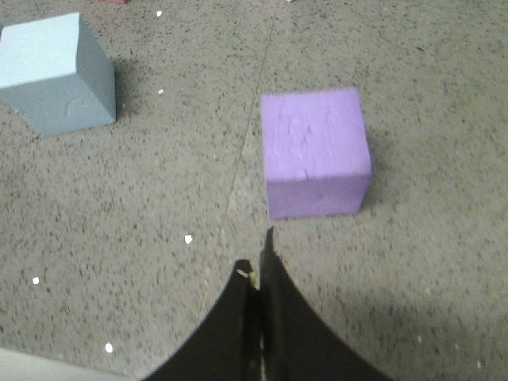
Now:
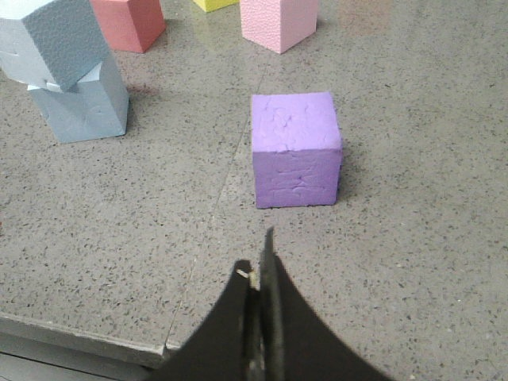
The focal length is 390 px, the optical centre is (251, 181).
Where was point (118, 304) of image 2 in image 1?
[129, 336]
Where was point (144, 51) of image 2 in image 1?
[125, 1]
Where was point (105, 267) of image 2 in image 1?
[111, 293]
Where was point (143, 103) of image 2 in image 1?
[131, 78]
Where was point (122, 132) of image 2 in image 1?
[112, 120]
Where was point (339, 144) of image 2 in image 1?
[368, 166]
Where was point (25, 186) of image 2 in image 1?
[13, 193]
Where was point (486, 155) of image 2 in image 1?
out of view
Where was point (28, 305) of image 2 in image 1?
[36, 337]
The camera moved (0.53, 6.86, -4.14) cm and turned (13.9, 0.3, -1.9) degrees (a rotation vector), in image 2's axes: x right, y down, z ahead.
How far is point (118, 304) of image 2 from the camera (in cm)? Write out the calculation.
Same point in image 1: (129, 336)
Lens distortion: small
Corrected for the turn = (129, 336) rotated by (-13.9, -0.3, 1.9) degrees = (102, 455)
Shift in y = 455 − 304 = 151 px
Pixels from centre = 455 − 181 = 274 px
Depth = (focal length × move down − pixels from centre × move ahead) / shift = (390 × 6.86 − 274 × (-4.14)) / 151 = (2675.4 − (-1134.36)) / 151 = 3809.76 / 151 = 25.2 cm
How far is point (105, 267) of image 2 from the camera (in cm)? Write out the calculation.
Same point in image 1: (111, 293)
Lens distortion: small
Corrected for the turn = (111, 293) rotated by (-13.9, -0.3, 1.9) degrees = (88, 400)
Shift in y = 400 − 267 = 133 px
Pixels from centre = 400 − 181 = 219 px
Depth = (focal length × move down − pixels from centre × move ahead) / shift = (390 × 6.86 − 219 × (-4.14)) / 133 = (2675.4 − (-906.66)) / 133 = 3582.06 / 133 = 26.9 cm
